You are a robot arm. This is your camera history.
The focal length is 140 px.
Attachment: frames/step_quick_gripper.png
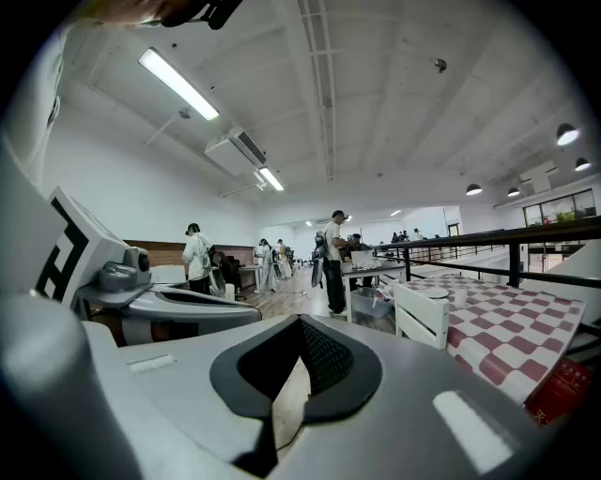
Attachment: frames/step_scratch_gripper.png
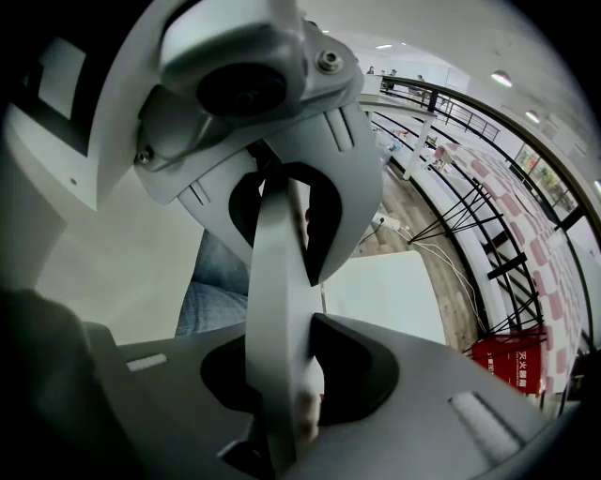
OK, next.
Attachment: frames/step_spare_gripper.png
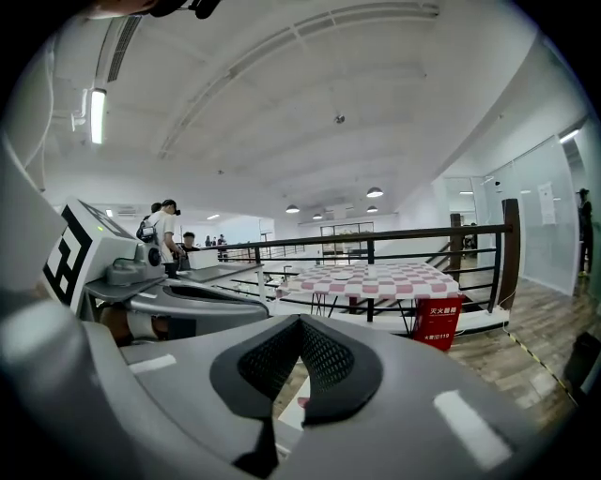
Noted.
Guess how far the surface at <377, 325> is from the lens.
about 120cm
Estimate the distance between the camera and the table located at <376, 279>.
about 78cm
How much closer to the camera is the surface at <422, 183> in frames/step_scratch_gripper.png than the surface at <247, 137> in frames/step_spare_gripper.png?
171cm
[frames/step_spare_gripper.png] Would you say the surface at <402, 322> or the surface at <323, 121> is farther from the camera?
the surface at <323, 121>
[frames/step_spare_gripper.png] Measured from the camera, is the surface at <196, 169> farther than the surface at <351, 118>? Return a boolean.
true
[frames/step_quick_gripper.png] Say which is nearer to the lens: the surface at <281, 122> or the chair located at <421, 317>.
the chair located at <421, 317>
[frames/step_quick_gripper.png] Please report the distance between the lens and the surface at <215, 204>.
about 328cm
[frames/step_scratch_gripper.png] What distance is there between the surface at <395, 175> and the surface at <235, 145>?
about 184cm
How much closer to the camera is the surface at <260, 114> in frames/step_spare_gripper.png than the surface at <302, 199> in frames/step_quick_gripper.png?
239cm
